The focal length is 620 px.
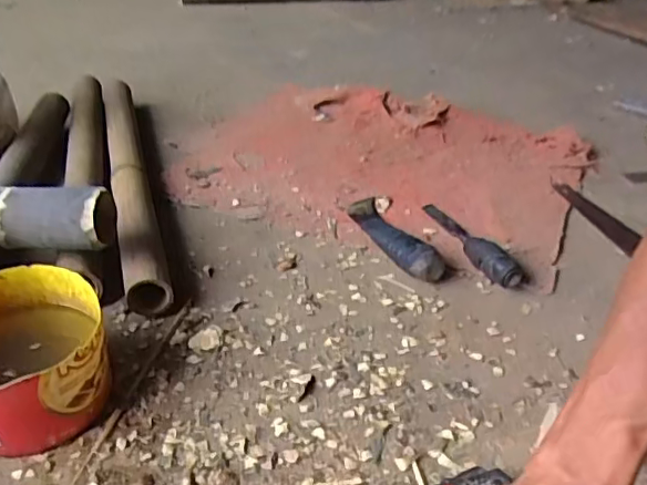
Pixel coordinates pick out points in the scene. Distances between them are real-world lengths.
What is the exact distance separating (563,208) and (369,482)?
0.511 meters

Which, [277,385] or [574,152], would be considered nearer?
[277,385]

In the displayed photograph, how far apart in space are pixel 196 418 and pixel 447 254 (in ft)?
1.223

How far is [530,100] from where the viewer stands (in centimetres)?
119.1

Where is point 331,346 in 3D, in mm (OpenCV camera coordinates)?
(9, 110, 666)

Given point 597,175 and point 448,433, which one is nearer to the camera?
point 448,433

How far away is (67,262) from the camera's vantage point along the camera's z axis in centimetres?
68.0

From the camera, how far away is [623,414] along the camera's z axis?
34.0cm

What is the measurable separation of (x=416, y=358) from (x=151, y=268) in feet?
0.986

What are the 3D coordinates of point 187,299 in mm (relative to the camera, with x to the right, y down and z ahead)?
(-156, 66, 712)

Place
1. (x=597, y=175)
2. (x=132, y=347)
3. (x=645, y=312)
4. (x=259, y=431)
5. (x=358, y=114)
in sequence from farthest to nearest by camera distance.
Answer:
(x=358, y=114), (x=597, y=175), (x=132, y=347), (x=259, y=431), (x=645, y=312)

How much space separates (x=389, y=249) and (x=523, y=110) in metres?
0.532

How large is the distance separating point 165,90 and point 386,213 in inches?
24.76

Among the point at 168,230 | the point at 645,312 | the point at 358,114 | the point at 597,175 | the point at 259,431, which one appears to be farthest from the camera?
the point at 358,114

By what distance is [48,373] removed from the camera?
504mm

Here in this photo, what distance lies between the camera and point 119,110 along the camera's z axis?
105.7 cm

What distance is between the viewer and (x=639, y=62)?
1.305 m

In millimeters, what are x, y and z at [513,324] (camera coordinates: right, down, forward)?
(208, 91, 696)

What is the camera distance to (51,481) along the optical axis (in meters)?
0.524

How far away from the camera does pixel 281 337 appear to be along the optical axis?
67.7 centimetres

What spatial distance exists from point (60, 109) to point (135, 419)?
0.701 metres

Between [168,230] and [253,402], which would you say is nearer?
[253,402]

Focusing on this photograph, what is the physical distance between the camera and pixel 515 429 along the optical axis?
58.7cm
